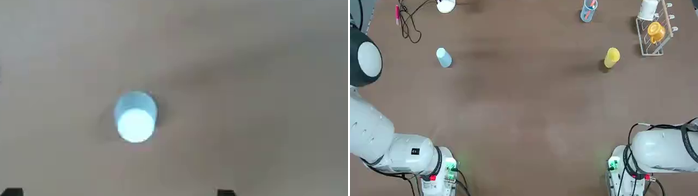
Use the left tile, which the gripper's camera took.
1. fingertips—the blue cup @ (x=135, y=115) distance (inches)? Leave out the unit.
14.3
